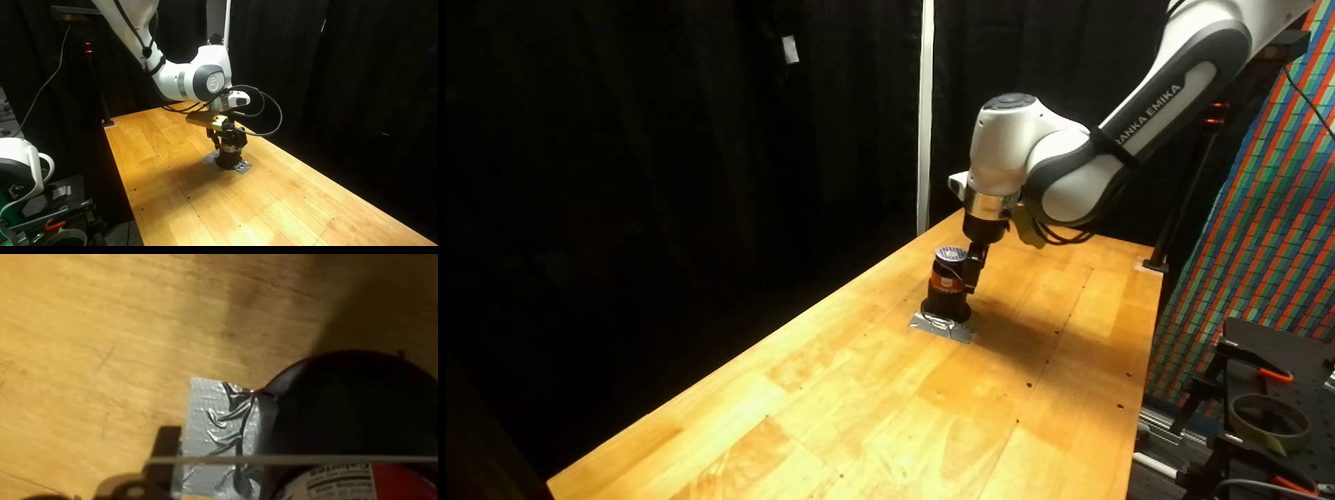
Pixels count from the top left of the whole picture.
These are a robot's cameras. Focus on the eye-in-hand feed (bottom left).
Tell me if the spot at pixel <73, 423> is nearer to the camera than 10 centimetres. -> No.
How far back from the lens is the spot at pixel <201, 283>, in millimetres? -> 227 millimetres.
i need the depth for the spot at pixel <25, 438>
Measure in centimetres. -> 28.1 centimetres.
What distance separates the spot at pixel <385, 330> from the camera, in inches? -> 8.7 inches.
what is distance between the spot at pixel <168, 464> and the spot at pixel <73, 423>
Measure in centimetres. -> 15.5 centimetres.
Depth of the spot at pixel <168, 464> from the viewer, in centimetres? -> 13.1 centimetres.
